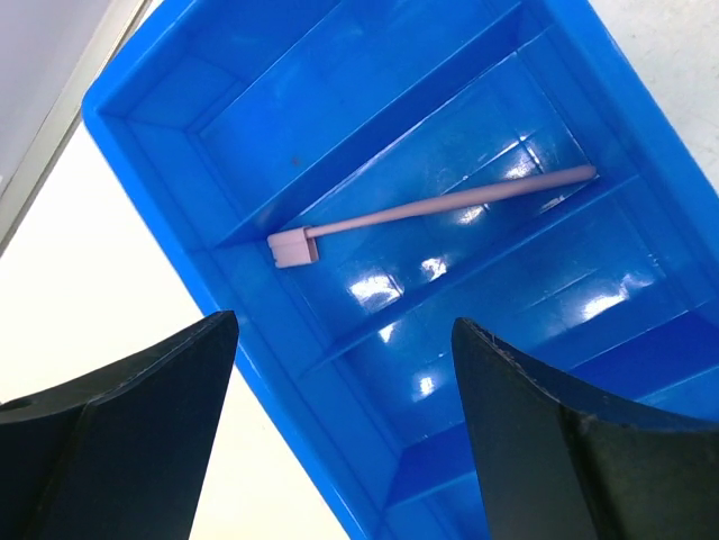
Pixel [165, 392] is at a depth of 10 cm.
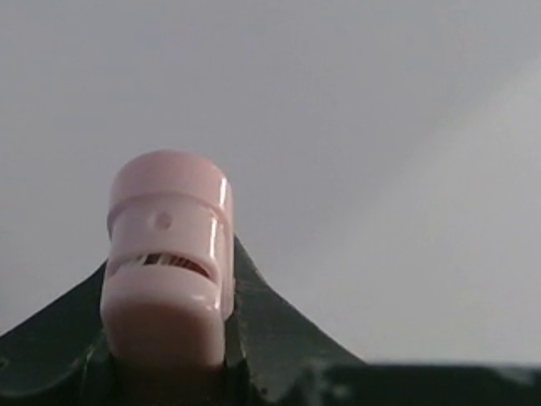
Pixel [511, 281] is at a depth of 88 cm.
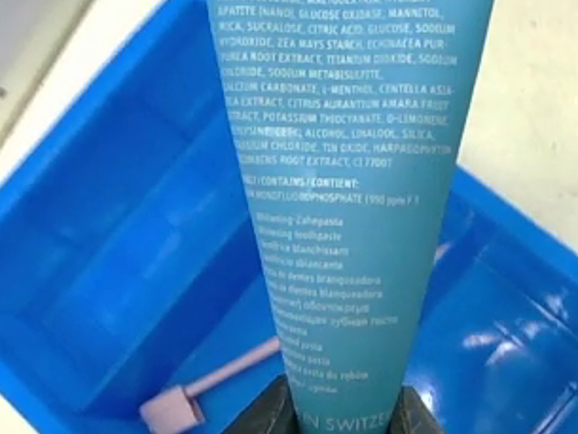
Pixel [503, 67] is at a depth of 40 cm.
